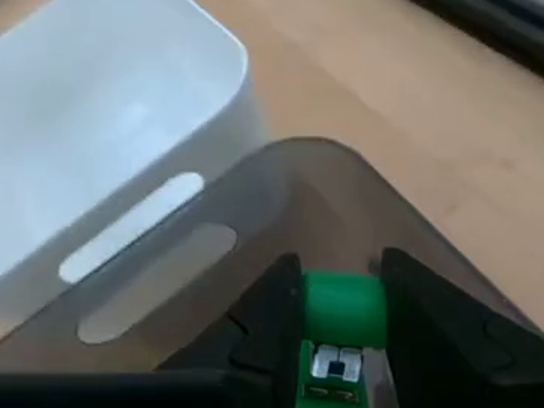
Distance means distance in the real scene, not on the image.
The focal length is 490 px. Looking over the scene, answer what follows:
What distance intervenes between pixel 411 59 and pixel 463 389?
8.38 inches

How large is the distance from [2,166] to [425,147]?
22.4cm

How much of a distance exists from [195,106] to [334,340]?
205 mm

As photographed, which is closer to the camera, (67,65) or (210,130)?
(210,130)

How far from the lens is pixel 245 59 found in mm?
162

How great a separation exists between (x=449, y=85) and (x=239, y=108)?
0.122 m

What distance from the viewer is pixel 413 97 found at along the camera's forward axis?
23.4 centimetres

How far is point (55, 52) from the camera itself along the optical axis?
29.0cm

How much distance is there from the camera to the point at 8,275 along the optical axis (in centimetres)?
15.3

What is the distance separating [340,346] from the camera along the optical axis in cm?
9.8

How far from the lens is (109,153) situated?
280 mm

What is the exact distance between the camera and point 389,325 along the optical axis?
0.299 ft

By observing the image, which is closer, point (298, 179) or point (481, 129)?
point (298, 179)

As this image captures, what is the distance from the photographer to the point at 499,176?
20.0 cm

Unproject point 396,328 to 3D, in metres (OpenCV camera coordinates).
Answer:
(0.022, 0.022, 0.088)

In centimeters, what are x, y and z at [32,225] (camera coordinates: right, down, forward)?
(-12.6, 1.1, 26.1)

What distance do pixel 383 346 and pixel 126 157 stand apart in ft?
0.697

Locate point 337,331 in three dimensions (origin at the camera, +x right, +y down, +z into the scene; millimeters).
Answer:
(13, 25, 95)

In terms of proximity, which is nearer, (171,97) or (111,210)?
(111,210)

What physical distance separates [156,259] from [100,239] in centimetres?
2.2

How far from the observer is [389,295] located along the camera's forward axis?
92 millimetres

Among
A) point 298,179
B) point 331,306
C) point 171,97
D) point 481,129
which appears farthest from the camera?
point 171,97

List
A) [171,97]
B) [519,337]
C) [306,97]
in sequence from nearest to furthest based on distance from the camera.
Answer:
[519,337]
[306,97]
[171,97]
